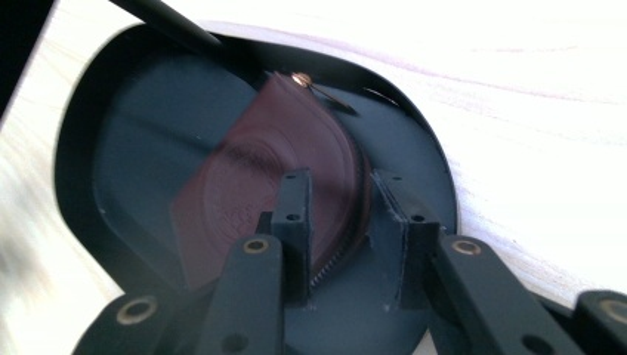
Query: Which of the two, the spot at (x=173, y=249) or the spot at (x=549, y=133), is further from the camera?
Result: the spot at (x=173, y=249)
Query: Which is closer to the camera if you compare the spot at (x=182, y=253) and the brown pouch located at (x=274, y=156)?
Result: the brown pouch located at (x=274, y=156)
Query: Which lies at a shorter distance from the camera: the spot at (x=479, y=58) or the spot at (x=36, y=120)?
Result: the spot at (x=479, y=58)
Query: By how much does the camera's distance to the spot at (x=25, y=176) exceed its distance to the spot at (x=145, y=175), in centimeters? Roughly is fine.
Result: 10 centimeters
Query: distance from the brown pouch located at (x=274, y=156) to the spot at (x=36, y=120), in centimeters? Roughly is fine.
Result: 36 centimeters
